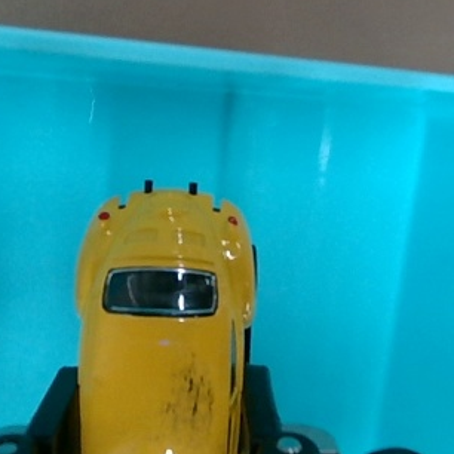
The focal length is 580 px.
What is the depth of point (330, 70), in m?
0.188
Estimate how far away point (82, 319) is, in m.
0.137
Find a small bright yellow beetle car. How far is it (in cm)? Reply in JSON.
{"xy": [165, 382], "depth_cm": 12.7}
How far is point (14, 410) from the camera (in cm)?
22.5
